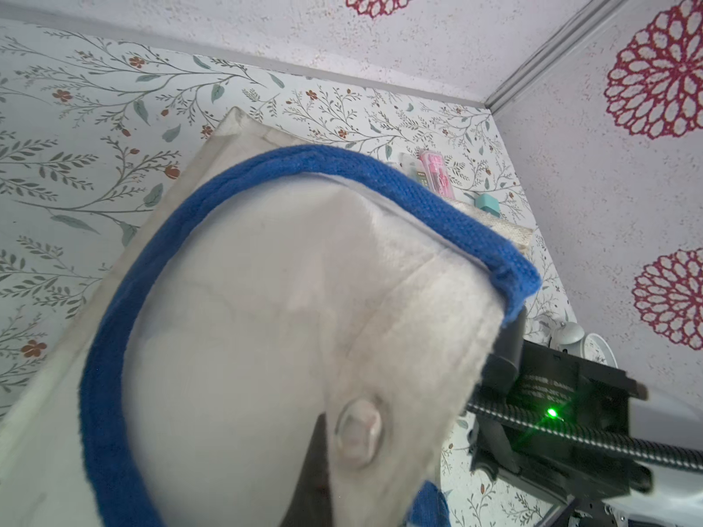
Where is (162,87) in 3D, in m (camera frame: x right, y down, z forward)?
(-0.232, -0.203, 0.353)

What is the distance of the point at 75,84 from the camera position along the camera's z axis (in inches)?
12.20

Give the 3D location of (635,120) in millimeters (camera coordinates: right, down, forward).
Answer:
(544, -256, 576)

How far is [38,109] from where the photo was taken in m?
0.288

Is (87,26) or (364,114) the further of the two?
(364,114)

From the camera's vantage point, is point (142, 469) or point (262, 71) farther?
point (262, 71)

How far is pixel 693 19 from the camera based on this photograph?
501 millimetres

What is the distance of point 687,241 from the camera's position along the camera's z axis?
544 mm

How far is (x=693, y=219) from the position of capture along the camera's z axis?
536 mm

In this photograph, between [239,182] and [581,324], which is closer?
[239,182]

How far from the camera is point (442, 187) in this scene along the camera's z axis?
0.517m

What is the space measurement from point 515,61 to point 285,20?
0.525 meters

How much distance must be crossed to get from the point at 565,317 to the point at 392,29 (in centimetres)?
60.9

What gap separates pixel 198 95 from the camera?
372 millimetres

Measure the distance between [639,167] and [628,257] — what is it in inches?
6.48

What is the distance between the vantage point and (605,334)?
0.661m

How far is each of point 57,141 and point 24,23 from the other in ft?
0.482

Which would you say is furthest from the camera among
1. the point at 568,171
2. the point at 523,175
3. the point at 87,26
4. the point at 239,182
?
the point at 523,175

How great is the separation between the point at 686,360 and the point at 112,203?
36.91 inches

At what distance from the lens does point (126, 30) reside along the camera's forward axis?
1.189 feet

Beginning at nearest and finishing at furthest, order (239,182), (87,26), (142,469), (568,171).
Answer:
(142,469)
(239,182)
(87,26)
(568,171)

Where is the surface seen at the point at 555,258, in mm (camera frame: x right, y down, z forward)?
(489, -12, 719)

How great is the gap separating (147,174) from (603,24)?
844 millimetres
